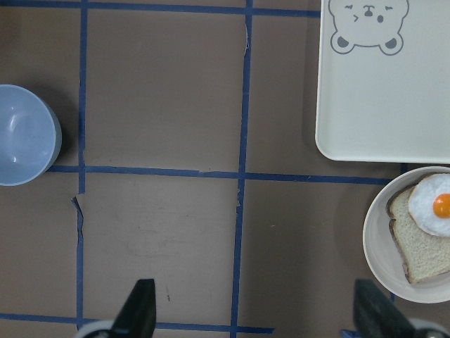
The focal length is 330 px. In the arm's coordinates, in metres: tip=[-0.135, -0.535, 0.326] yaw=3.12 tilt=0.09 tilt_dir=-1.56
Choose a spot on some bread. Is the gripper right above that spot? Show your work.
Bread: at (424, 251)
Going straight down, the gripper lands at: (237, 203)
Error right in the picture ≈ 0.270 m
Error up in the picture ≈ -0.073 m
Picture right, in the arm's axes = (cos(yaw), sin(yaw)) = (cos(3.12), sin(3.12)) = (-1.000, 0.022)
Picture up, in the arm's axes = (-sin(yaw), cos(yaw)) = (-0.022, -1.000)
Move = error right · picture right + error up · picture up = 0.270 · (-1.000, 0.022) + (-0.073) · (-0.022, -1.000) = (-0.268, 0.079) m
New position = tip + move = (-0.135, -0.535) + (-0.268, 0.079) = (-0.403, -0.456) m
Distance to move = √((-0.268)² + 0.079²) = 0.279 m
Lined up (within 0.02 m)? 0.279 ≥ 0.02, so no
